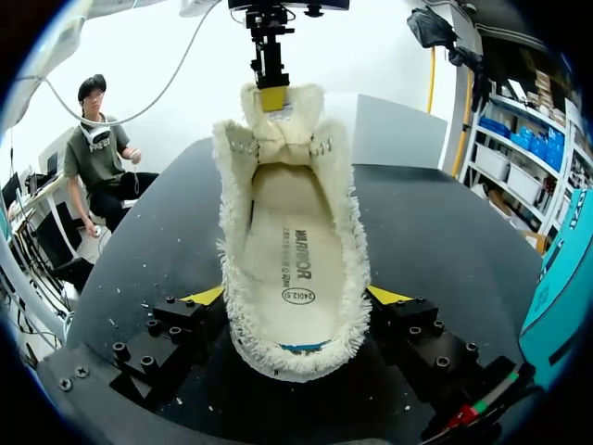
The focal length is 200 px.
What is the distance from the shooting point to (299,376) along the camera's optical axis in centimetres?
6.4

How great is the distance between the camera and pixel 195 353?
0.194ft

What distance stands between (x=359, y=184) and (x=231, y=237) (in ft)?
0.770

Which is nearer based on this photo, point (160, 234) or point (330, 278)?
point (330, 278)

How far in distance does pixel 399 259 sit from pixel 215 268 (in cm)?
15.7

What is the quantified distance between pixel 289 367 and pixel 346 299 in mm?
43

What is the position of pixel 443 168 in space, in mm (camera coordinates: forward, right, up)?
(1681, 1616, 582)

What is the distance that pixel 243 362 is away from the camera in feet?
0.281

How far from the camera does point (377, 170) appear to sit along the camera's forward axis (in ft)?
1.152

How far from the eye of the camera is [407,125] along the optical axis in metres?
0.338

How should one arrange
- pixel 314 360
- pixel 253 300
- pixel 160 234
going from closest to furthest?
1. pixel 314 360
2. pixel 253 300
3. pixel 160 234

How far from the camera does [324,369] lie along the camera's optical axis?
0.064 metres

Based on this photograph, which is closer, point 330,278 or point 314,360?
point 314,360

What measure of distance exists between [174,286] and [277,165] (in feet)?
0.483

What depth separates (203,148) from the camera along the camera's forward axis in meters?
0.459

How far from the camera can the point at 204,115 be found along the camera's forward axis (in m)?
1.217

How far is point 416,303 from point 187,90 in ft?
5.476

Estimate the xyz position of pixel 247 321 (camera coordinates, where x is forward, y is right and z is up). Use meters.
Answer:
(0.076, -0.022, -0.044)

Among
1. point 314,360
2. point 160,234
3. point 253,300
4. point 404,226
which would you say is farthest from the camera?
point 404,226

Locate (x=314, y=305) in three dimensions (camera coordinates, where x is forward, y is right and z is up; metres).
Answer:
(0.095, 0.009, -0.044)

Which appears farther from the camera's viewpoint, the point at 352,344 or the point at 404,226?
the point at 404,226

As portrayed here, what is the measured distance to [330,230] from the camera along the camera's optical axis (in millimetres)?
138

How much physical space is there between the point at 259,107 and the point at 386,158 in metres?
0.317
